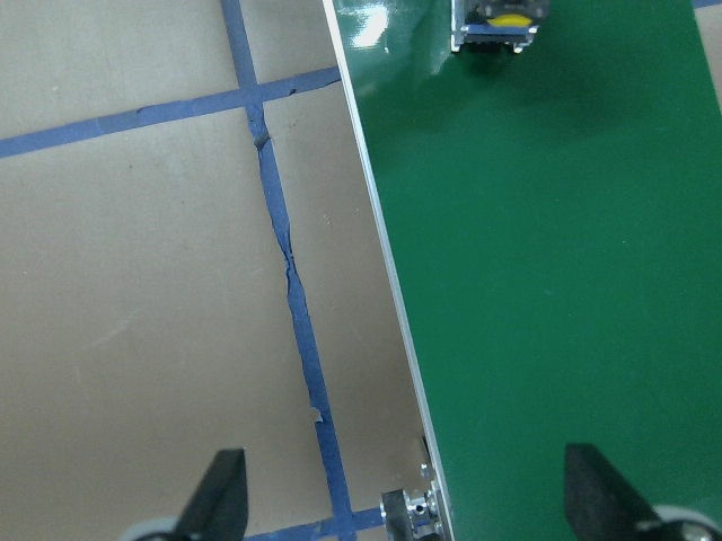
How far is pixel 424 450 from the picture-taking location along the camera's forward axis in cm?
28.0

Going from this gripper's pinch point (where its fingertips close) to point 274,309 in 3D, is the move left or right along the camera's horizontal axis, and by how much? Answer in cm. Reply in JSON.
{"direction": "left", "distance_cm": 6.0}

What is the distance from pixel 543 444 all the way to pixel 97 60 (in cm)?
29.5

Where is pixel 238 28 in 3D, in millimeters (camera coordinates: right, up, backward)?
(-68, 133, -285)

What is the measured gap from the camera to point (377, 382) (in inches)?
11.05

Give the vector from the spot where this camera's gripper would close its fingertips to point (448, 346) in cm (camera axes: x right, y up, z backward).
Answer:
(2.3, 2.8, -5.2)

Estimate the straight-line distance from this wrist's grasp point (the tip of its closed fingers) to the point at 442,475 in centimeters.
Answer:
6.0

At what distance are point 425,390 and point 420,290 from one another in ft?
0.133

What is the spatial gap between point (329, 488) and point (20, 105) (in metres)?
0.267

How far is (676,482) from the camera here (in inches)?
8.26

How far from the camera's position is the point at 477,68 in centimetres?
21.6

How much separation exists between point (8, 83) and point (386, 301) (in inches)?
9.38

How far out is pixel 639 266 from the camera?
0.212m

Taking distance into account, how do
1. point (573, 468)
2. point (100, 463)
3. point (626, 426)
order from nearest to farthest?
1. point (573, 468)
2. point (626, 426)
3. point (100, 463)

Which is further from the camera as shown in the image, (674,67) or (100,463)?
(100,463)

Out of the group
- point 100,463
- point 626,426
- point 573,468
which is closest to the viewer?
point 573,468

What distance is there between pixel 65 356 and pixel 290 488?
14.0 cm

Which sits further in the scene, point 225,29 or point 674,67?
point 225,29

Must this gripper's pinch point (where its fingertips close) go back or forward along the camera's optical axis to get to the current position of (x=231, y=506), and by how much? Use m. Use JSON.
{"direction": "back", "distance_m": 0.030}

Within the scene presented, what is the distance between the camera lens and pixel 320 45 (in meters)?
0.285

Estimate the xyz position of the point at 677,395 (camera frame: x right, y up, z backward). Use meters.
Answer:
(0.127, -0.050, -0.211)

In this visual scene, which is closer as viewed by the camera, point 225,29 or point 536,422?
point 536,422

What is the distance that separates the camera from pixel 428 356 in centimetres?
21.2

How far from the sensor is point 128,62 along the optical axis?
0.285m

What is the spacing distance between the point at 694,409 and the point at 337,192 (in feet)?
0.629

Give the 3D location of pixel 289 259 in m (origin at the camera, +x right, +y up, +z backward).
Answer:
(-0.039, 0.007, -0.282)

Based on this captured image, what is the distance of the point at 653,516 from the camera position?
0.363 ft
